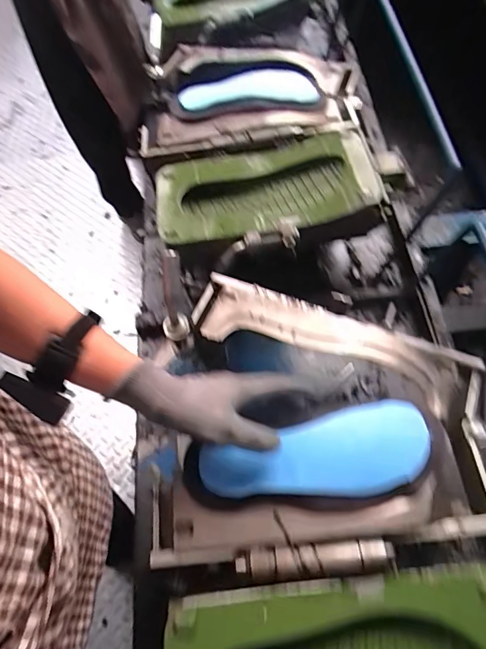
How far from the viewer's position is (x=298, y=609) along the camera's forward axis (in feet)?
1.397

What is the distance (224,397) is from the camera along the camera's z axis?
0.450m

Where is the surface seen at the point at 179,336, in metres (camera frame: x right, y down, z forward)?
(-0.087, 0.016, 0.600)

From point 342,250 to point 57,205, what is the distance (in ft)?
4.912

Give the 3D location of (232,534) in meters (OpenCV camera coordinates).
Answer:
(-0.012, 0.223, 0.462)

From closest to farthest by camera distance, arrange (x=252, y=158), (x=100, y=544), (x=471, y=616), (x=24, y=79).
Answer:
(x=471, y=616) < (x=100, y=544) < (x=252, y=158) < (x=24, y=79)

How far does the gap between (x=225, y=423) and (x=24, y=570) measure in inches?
7.82

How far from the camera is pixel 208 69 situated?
83.6 centimetres

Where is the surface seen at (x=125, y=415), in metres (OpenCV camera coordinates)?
(-0.360, 0.278, 1.337)

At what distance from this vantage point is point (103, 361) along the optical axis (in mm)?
420

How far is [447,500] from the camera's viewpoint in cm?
47.5

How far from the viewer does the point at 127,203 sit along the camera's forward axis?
1607 millimetres

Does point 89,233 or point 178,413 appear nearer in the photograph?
point 178,413

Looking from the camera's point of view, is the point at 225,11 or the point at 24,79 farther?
the point at 24,79

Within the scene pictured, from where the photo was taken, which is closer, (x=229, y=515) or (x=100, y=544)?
(x=229, y=515)

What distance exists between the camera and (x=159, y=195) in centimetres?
72.6

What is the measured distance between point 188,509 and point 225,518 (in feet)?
0.135

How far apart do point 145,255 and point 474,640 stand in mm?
722

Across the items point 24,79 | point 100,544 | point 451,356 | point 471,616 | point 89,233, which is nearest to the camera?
point 471,616

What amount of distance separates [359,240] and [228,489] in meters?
0.526

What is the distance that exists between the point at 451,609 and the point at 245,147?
0.678 meters

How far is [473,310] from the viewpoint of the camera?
4.269 ft

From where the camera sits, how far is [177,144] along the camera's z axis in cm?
71.7
